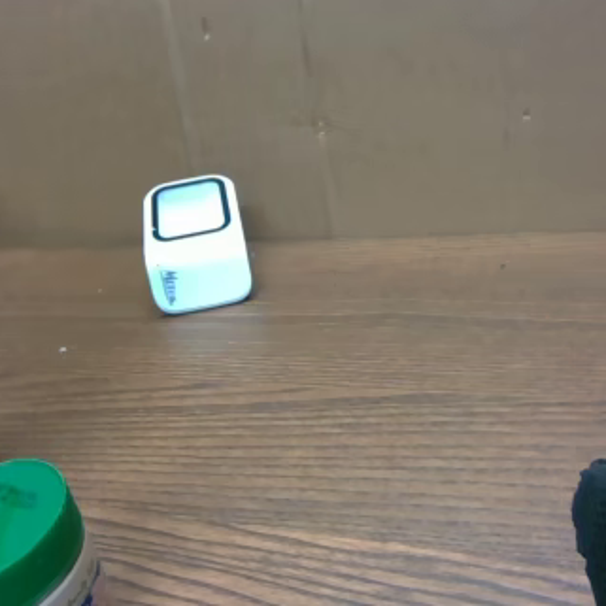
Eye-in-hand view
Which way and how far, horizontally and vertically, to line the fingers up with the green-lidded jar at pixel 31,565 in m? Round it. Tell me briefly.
Correction is 0.09 m left and 0.12 m down.

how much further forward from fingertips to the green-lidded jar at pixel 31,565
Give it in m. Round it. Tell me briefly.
The green-lidded jar at pixel 31,565: 0.08 m.

